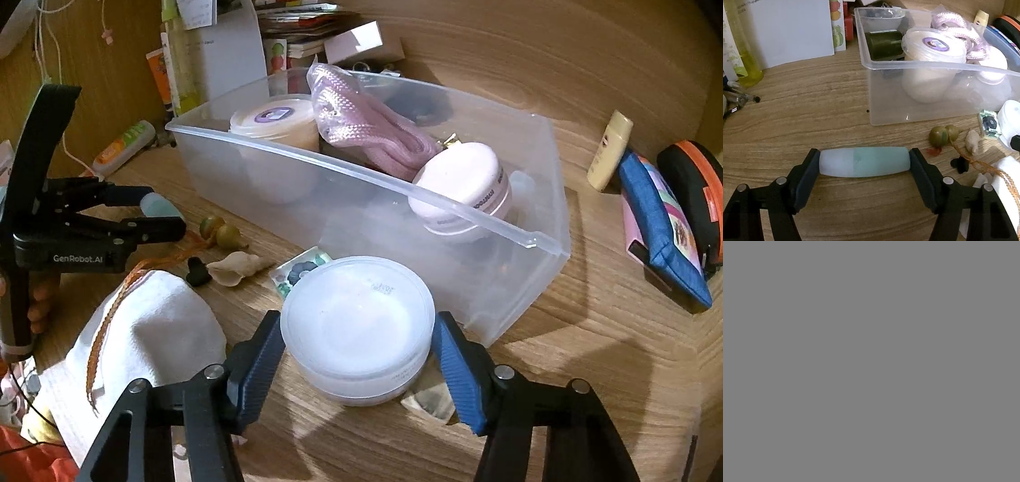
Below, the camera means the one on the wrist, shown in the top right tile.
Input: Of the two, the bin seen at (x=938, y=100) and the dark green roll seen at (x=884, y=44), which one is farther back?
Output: The dark green roll sits farther back.
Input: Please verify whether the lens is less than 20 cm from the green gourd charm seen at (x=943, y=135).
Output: Yes
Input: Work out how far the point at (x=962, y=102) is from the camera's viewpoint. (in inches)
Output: Depth: 5.1 in.
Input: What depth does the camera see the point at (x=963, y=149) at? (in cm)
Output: The depth is 13.1 cm.
